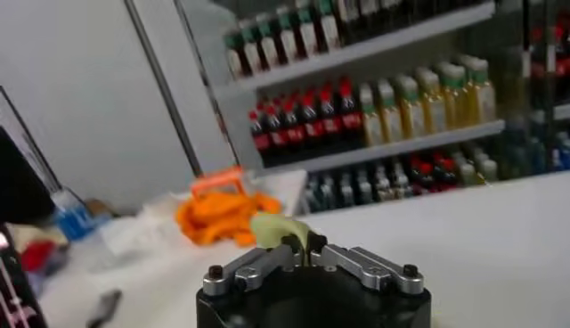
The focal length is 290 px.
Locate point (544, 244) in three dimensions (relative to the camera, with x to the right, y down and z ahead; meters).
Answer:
(0.351, 0.103, 0.394)

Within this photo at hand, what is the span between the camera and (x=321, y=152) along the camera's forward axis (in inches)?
44.40

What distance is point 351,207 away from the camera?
1.167m

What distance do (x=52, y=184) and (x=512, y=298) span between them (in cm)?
261.5

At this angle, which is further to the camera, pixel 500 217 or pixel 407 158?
pixel 407 158

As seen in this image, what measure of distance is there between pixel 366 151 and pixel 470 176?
1.228 ft

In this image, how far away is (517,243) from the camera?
0.408m

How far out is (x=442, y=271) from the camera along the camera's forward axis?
1.331 feet

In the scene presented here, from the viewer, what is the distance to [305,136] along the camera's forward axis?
1.118 metres

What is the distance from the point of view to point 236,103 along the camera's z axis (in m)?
1.205

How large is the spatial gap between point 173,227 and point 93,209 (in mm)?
1745

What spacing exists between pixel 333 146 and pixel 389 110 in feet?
0.772

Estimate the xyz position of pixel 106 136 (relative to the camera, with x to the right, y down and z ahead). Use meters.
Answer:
(-1.176, -0.209, 1.920)

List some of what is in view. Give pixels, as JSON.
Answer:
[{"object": "green cloth", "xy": [278, 230]}]

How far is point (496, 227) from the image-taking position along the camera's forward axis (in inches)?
17.54

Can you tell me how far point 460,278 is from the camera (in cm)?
38.7

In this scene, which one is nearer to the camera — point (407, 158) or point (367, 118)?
point (367, 118)

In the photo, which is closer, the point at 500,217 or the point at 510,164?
the point at 500,217
